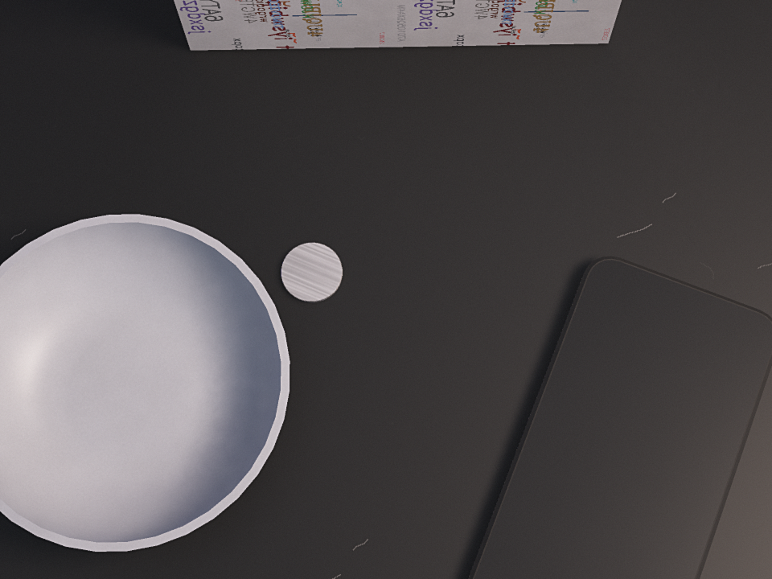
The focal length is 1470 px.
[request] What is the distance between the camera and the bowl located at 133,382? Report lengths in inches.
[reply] 20.8
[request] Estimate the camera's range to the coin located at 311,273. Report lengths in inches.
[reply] 21.3
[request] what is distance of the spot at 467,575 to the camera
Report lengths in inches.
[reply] 20.2
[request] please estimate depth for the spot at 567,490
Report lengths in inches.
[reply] 20.2
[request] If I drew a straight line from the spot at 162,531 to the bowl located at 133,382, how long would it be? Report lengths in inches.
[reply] 2.4
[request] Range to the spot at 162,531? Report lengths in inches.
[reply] 19.4
